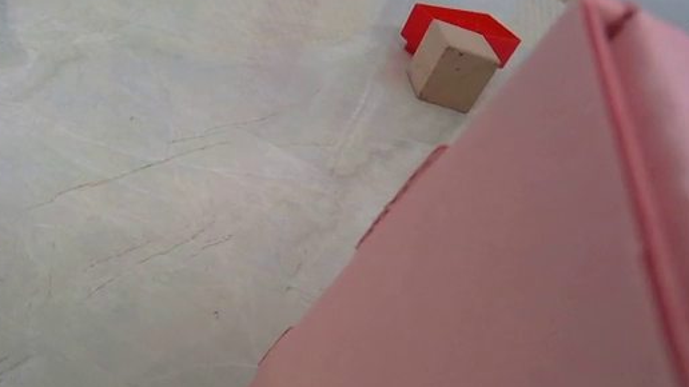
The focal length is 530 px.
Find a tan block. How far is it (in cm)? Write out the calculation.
Position in the image: (453, 64)
Edges: (433, 103), (471, 32)
Apparent size = √((471 - 433)² + (103 - 32)²) = 81 px
Real size ≈ 3.9 cm
Depth = focal length · real size / apparent size = 530 · 3.9 / 81 = 25.5 cm
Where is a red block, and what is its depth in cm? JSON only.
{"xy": [502, 40], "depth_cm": 30.1}
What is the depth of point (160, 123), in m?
0.184
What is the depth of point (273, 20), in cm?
27.3
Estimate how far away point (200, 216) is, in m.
0.159
